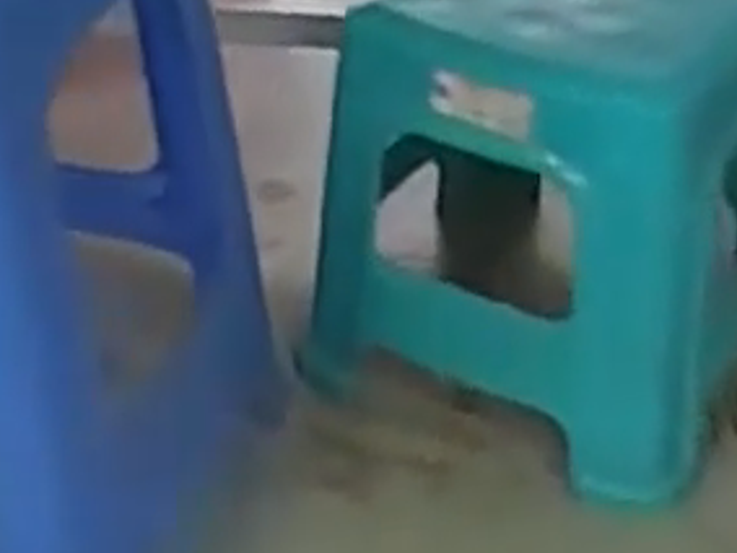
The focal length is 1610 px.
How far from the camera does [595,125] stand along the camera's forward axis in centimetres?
88.5

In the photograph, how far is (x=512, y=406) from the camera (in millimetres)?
1021

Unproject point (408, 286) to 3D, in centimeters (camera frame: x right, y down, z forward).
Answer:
(2.5, 0.6, 103.0)

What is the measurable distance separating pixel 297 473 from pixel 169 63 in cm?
29.6

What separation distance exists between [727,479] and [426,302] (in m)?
0.216

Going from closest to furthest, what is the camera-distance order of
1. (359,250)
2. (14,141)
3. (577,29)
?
(14,141), (577,29), (359,250)

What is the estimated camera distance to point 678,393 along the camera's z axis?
99.0 cm

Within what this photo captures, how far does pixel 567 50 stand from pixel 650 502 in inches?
11.57

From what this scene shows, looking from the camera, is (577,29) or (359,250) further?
(359,250)

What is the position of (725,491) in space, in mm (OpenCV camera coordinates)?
(218, 131, 1026)

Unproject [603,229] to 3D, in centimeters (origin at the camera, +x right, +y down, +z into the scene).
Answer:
(13.4, -2.8, 93.8)

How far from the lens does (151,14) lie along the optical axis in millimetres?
837

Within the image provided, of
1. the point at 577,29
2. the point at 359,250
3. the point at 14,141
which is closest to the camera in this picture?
the point at 14,141

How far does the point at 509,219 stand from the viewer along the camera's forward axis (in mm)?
1232

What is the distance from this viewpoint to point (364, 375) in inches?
42.16

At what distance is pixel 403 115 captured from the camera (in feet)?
3.141

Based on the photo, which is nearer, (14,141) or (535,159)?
(14,141)

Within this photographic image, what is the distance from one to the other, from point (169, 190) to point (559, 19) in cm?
25.5

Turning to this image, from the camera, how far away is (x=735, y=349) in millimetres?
1069

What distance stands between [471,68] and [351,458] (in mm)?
282

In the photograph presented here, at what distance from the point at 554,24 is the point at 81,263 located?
1.285 ft

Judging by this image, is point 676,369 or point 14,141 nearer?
point 14,141

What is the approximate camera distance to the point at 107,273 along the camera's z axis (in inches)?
44.38
